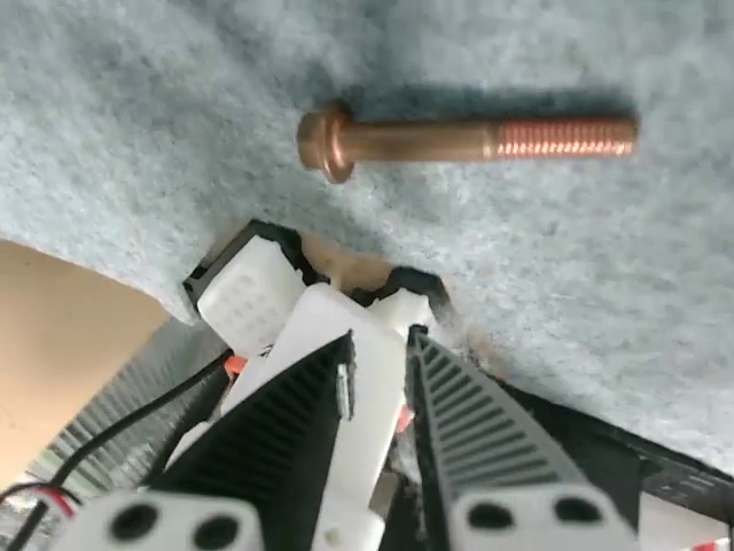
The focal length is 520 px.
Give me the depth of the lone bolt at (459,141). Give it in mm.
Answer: The depth of the lone bolt at (459,141) is 114 mm.
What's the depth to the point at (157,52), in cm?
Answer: Along the camera's viewing axis, the point at (157,52) is 13.1 cm out.
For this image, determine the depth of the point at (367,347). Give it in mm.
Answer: Relative to the camera, the point at (367,347) sits at a depth of 158 mm.
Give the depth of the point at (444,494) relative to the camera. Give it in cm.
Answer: The distance between the lens and the point at (444,494) is 8.0 cm.
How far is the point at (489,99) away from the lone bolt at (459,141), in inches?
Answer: Going straight from the point at (489,99) to the lone bolt at (459,141) covers 0.4 in.
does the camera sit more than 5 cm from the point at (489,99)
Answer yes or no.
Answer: yes
